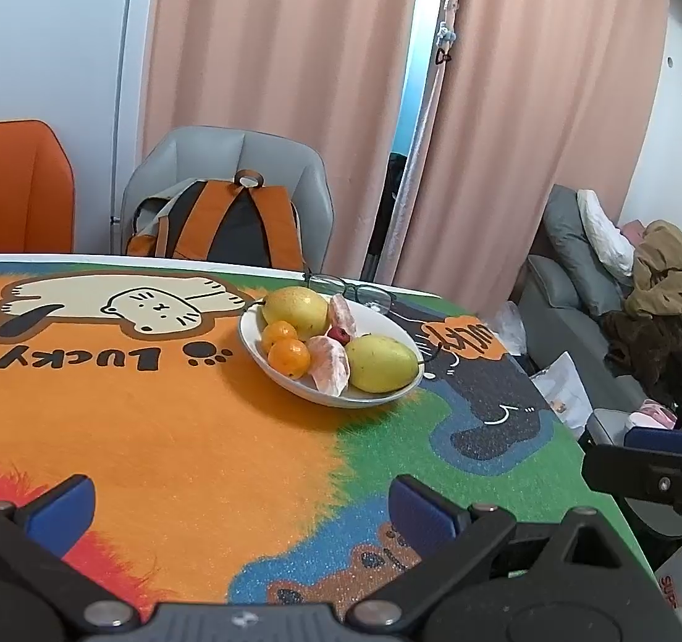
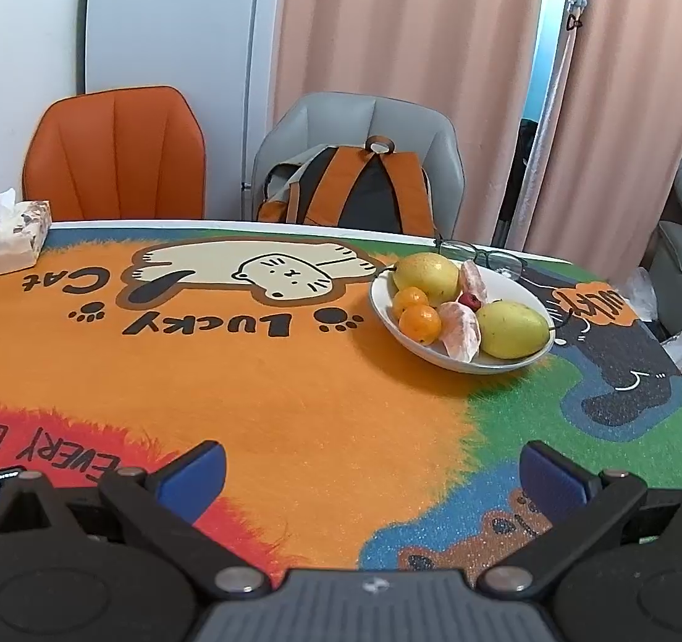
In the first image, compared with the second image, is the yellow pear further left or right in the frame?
left
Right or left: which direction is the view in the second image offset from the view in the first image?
left
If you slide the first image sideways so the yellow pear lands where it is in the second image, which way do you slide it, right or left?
right
